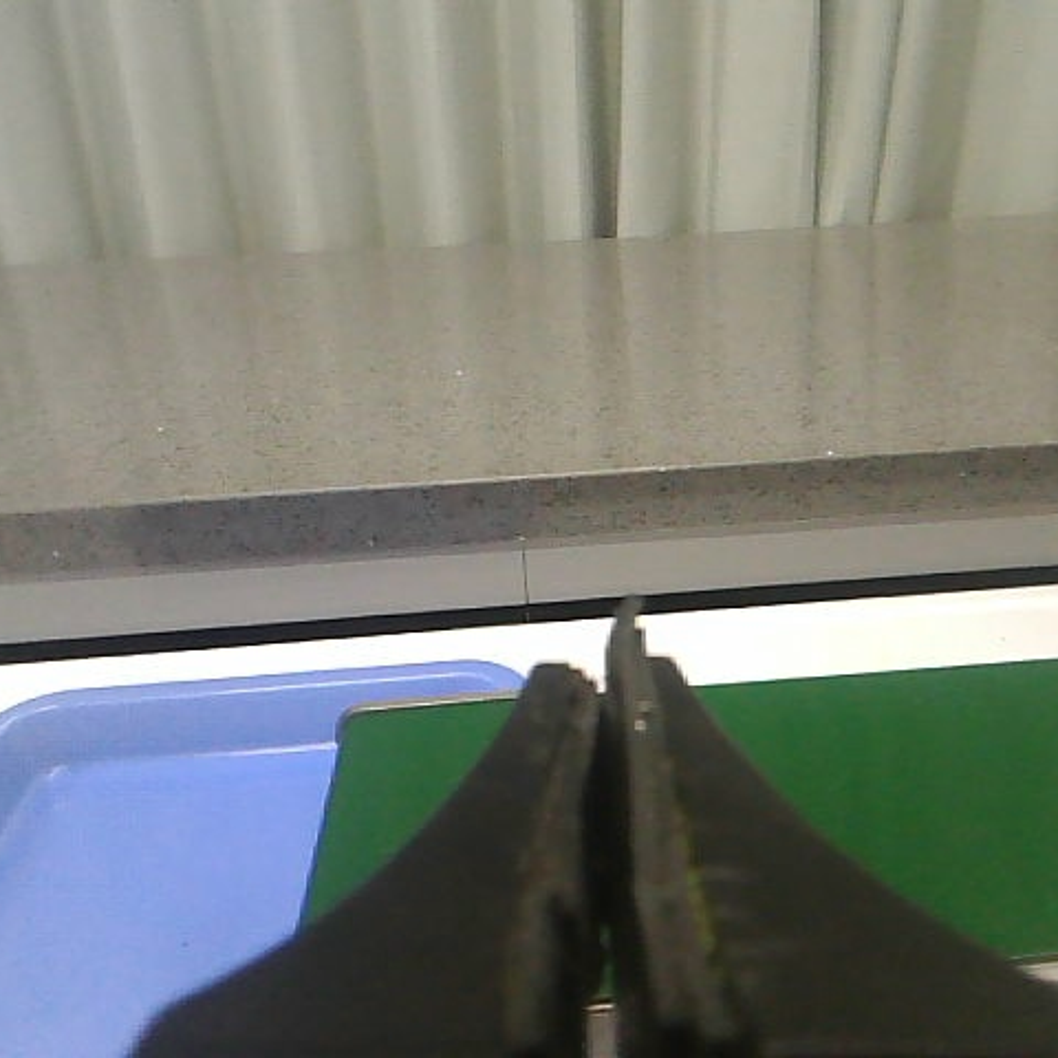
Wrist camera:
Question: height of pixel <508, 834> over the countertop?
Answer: 18.5 cm

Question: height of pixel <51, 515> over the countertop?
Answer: 0.0 cm

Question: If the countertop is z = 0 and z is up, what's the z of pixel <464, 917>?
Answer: 18.8 cm

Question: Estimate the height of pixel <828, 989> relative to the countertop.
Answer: 18.9 cm

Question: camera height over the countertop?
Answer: 24.2 cm

